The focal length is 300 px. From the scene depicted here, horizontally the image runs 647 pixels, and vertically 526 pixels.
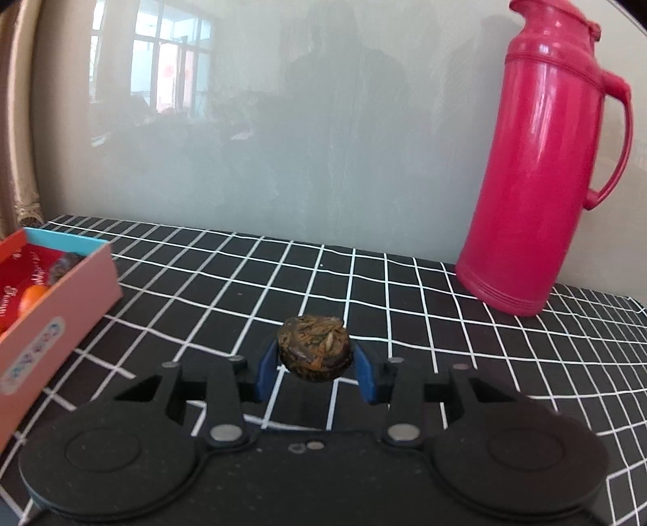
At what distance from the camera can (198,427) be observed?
0.488 feet

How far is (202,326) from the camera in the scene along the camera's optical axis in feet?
0.775

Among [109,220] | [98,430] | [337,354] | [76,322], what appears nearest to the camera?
[98,430]

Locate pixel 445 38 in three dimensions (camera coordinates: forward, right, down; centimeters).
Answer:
(26.0, 15.9, -29.3)

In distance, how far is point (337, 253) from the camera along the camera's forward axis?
0.367 meters

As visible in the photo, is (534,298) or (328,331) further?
(534,298)

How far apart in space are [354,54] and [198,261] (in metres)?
0.310

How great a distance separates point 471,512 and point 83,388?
0.772ft

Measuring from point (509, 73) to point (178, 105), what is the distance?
0.425 meters

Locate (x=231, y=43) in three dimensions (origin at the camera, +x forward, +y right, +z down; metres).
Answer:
(0.296, -0.114, -0.305)

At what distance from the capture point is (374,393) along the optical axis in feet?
0.300

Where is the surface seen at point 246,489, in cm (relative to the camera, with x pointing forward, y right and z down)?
(4.1, -1.2, 3.7)

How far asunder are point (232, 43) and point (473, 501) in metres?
0.452

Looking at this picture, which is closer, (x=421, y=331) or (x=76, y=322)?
(x=76, y=322)

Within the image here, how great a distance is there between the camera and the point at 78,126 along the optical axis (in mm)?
364

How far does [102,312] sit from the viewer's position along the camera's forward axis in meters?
0.220

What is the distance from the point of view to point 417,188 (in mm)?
365

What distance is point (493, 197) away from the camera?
0.933 feet

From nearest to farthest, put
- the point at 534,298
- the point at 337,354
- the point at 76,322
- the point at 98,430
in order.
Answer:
the point at 98,430, the point at 337,354, the point at 76,322, the point at 534,298

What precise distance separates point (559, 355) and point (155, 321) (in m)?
0.399

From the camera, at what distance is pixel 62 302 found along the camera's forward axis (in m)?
0.166

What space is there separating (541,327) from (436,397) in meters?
0.290

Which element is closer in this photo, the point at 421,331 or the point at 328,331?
the point at 328,331
